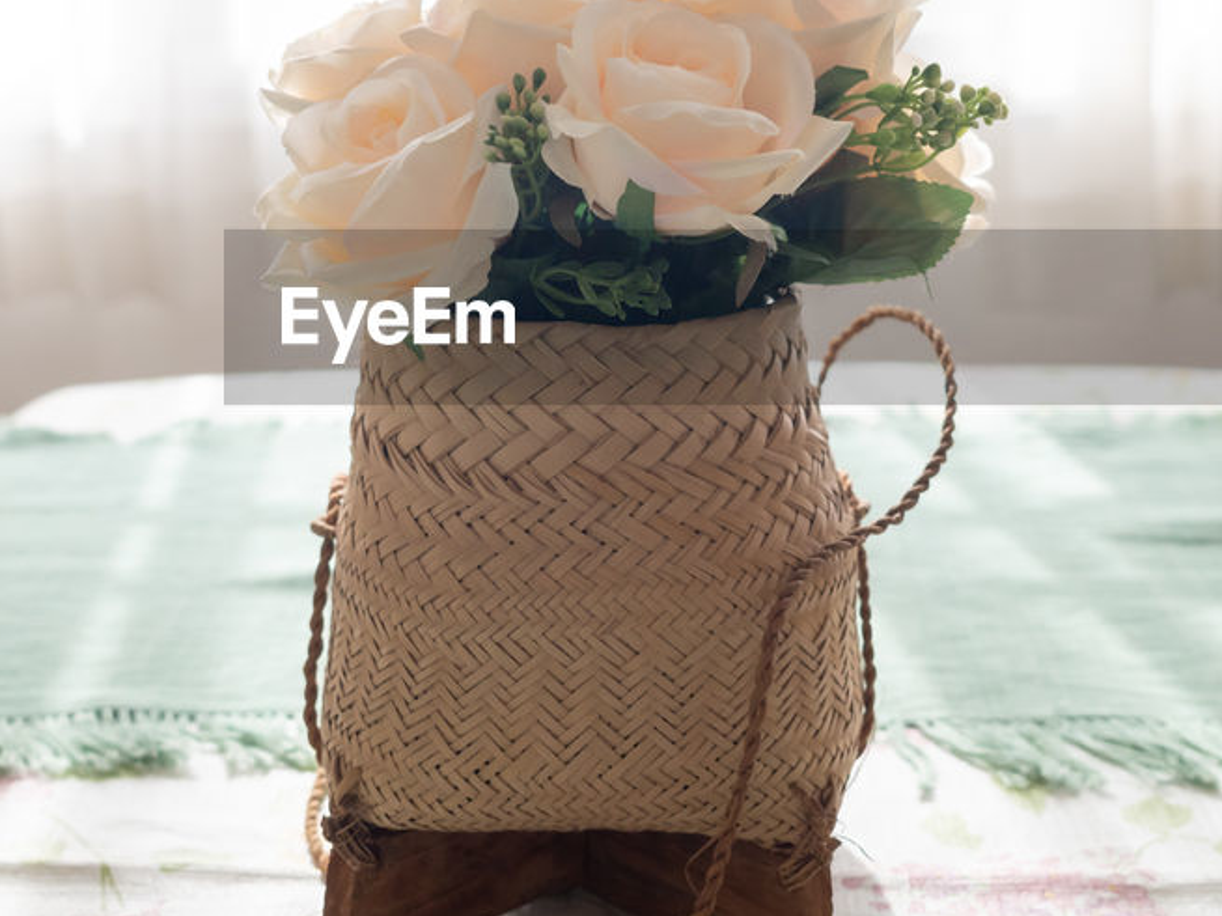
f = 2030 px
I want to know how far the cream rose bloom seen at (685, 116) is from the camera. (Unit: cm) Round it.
about 65 centimeters

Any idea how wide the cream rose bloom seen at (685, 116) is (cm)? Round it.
about 9 centimeters

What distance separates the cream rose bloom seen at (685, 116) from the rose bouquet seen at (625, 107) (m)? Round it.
about 0.02 meters

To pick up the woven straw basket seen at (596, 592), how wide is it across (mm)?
about 211 millimeters

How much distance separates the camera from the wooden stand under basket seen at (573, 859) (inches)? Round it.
about 31 inches

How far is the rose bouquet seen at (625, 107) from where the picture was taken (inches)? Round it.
about 26 inches

